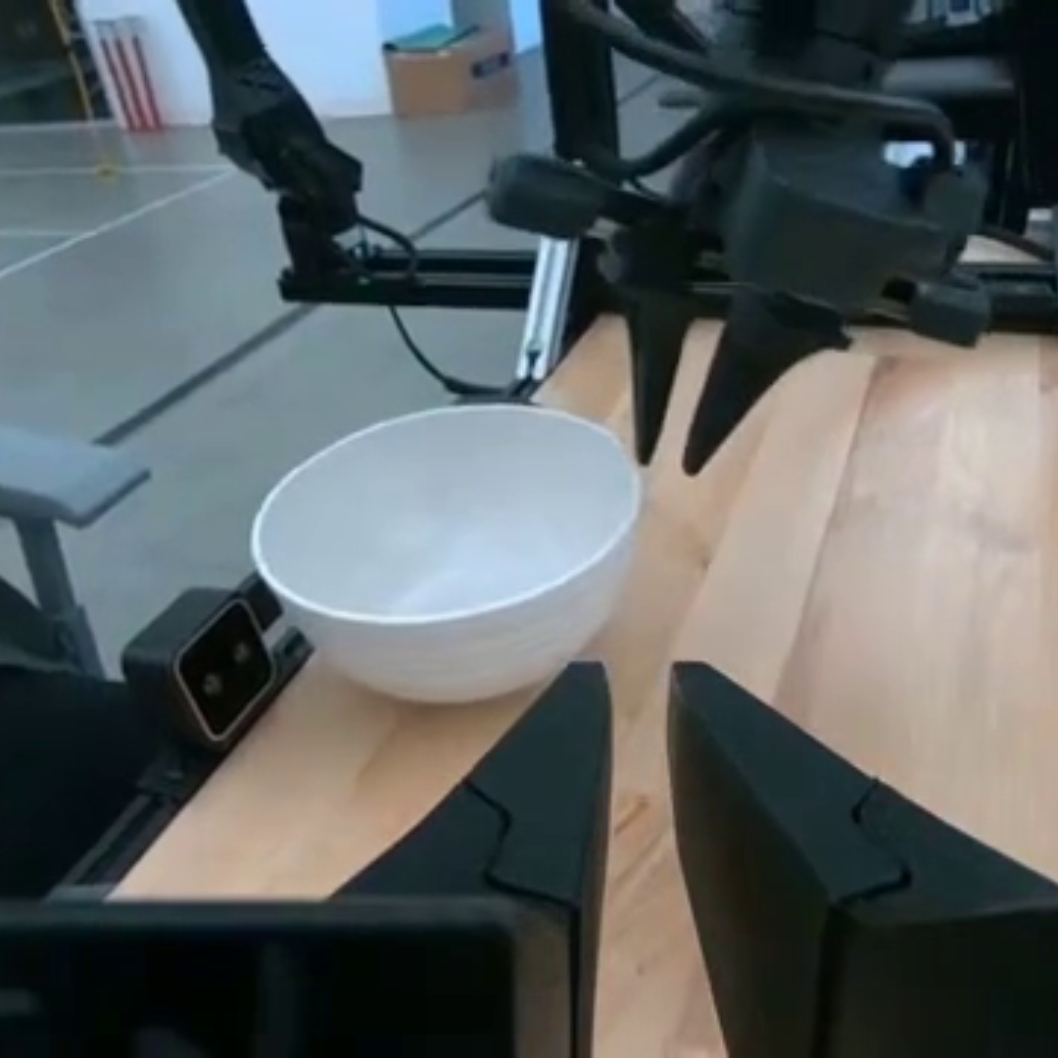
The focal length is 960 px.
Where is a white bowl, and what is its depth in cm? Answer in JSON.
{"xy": [445, 530], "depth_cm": 41.4}
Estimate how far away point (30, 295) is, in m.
3.465
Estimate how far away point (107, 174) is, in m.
4.916
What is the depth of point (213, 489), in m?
2.166
